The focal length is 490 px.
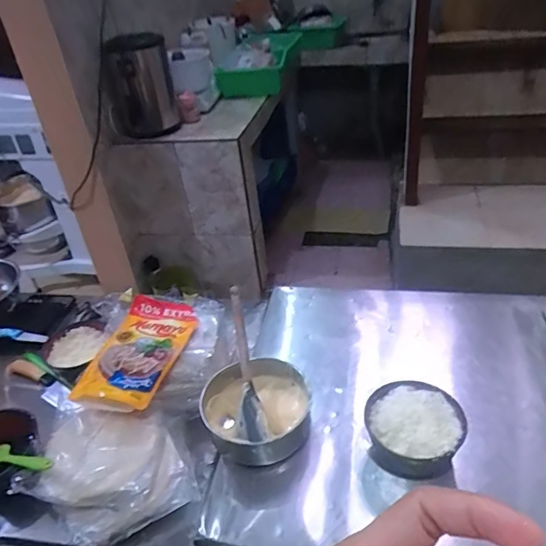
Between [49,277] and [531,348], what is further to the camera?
[49,277]

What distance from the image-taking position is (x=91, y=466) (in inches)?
28.61

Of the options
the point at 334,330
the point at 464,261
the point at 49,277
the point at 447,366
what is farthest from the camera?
the point at 49,277

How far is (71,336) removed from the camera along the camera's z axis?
1.011m

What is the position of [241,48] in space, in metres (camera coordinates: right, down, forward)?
(-0.158, -1.137, 2.463)

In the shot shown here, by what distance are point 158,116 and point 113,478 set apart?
5.737 ft

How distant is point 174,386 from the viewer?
84.9cm

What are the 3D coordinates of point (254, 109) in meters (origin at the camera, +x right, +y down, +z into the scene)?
(-0.078, -0.684, 2.034)

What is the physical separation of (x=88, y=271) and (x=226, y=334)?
55.17 inches

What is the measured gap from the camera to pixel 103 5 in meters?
1.660

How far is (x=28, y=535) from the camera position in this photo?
0.746m

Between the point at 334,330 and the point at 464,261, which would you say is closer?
the point at 334,330

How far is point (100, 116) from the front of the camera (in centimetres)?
177.9

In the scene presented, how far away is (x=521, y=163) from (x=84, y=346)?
1909mm

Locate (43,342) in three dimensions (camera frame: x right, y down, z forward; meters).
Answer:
(-0.488, 0.147, 1.034)

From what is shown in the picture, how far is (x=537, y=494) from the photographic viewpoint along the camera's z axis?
2.205 feet

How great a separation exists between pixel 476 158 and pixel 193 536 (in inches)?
75.91

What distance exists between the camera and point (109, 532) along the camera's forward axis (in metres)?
0.681

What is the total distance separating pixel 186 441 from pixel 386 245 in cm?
177.2

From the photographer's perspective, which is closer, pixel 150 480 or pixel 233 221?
pixel 150 480

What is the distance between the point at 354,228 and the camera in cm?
248.3

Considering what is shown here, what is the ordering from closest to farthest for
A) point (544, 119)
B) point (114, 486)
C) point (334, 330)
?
1. point (114, 486)
2. point (334, 330)
3. point (544, 119)

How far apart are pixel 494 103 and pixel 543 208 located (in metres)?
0.616
